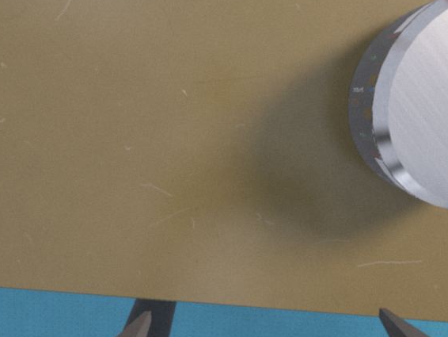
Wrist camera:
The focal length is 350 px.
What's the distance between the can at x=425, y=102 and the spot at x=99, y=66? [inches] My estimate is 5.3 inches.
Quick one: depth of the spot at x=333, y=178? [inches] Estimated at 6.6 inches.
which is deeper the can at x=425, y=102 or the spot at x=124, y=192 The spot at x=124, y=192 is further.
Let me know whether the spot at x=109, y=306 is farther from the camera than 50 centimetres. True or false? true
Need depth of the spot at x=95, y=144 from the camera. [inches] 6.4 inches or so.
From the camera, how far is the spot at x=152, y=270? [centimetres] Roughly 17.7 centimetres from the viewpoint.
